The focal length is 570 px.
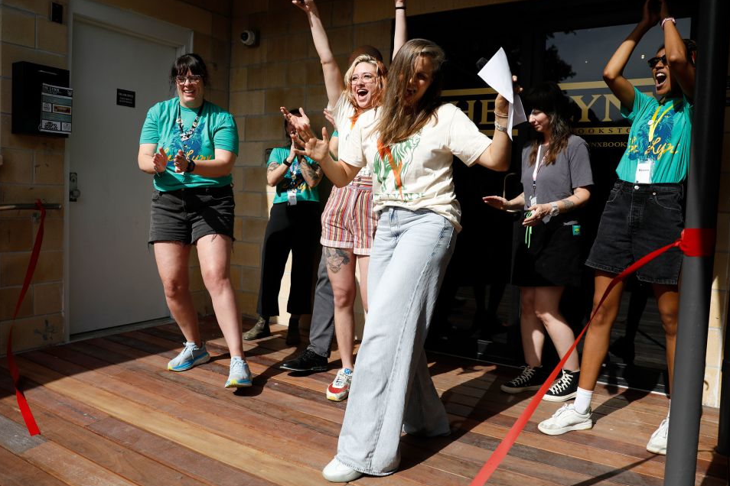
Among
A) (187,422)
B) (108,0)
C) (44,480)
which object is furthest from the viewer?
(108,0)

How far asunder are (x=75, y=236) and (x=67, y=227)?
137mm

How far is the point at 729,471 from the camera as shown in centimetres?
236

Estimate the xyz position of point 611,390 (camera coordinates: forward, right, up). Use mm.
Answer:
(3361, 1434, -860)

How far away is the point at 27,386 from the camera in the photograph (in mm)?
3094

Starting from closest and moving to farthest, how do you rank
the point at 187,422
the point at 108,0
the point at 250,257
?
1. the point at 187,422
2. the point at 108,0
3. the point at 250,257

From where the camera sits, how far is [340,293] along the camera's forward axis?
3.04 metres

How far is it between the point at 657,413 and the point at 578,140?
148 cm

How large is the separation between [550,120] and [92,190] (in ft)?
10.3

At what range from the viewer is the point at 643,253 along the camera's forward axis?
8.53 ft

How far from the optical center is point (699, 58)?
1.46m

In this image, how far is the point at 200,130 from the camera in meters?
3.15

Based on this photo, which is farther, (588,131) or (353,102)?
(588,131)

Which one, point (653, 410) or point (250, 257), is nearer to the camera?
point (653, 410)

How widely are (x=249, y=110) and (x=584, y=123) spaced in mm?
2711

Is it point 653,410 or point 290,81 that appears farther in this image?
point 290,81

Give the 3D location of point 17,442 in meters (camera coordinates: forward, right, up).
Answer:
(2.45, -1.48, -0.85)

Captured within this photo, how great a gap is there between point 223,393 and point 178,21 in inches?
120

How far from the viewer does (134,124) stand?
170 inches

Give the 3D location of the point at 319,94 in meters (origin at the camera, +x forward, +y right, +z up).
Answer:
(4.39, -0.35, 1.15)

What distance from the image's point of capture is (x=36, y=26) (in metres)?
3.60

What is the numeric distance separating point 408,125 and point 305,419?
148 cm

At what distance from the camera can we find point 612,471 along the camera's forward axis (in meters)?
2.34
